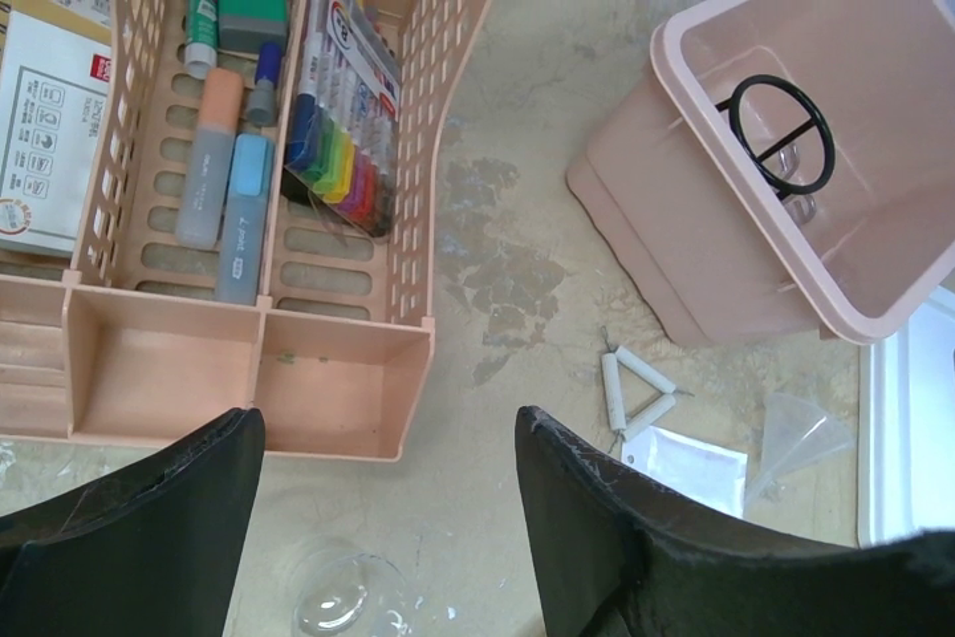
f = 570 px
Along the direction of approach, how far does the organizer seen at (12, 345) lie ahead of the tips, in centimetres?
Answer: 10.7 centimetres
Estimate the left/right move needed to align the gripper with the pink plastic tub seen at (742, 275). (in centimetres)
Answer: 20.8 centimetres right
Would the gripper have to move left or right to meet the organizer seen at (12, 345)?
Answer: Left
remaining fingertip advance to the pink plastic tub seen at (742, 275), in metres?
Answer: 0.175 metres
